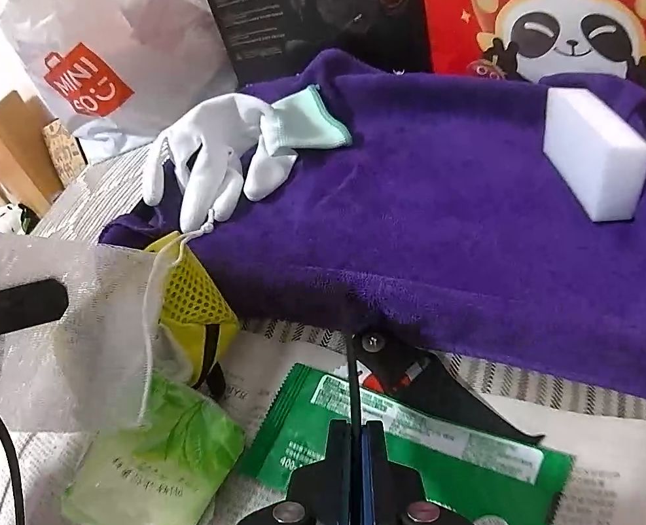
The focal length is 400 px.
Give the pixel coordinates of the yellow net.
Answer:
[194, 288]

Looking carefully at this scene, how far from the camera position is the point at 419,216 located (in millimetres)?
227

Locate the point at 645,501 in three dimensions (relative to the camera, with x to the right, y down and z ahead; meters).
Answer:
(0.124, 0.086, 0.096)

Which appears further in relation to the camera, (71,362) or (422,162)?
(422,162)

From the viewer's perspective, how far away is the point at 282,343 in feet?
0.65

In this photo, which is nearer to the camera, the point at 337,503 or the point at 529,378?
the point at 337,503

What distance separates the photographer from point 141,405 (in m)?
0.14

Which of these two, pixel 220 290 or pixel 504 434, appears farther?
pixel 220 290

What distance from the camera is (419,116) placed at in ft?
0.97

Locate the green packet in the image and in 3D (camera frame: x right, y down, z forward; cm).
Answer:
(413, 454), at (3.4, 7.3, 13.9)

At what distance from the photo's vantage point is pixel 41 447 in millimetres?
193

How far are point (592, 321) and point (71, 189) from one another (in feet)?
1.77

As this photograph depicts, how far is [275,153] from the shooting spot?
26.9cm

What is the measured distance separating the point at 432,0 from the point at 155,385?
1.058 feet

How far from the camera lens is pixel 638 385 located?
0.410 feet

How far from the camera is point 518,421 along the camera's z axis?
140 millimetres

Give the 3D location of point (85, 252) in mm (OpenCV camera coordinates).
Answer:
(-103, -8, 154)

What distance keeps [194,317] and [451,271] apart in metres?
0.13

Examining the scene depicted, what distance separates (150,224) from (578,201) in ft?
0.91
